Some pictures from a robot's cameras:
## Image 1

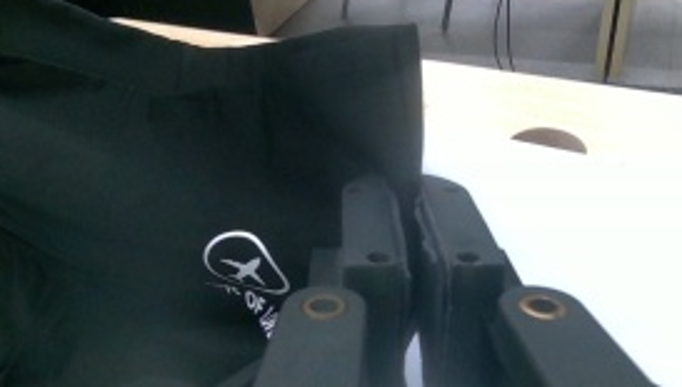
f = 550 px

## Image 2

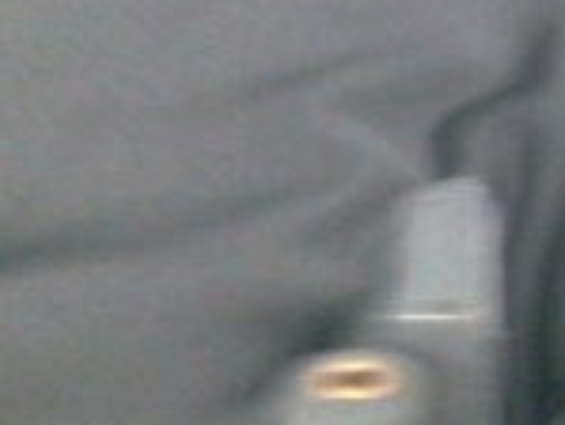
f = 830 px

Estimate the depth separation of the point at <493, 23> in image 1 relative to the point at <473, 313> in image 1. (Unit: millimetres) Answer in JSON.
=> {"answer_mm": 1590}
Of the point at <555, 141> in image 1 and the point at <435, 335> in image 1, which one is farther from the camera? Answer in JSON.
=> {"answer": "point at <555, 141> in image 1"}
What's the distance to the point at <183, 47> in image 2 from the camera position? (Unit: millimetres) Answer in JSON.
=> {"answer_mm": 156}
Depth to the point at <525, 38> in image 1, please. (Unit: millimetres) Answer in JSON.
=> {"answer_mm": 1614}
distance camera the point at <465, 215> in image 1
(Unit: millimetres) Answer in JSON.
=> {"answer_mm": 91}
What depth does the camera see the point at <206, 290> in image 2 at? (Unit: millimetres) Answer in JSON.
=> {"answer_mm": 125}
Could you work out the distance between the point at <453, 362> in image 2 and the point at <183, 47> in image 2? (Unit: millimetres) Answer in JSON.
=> {"answer_mm": 100}
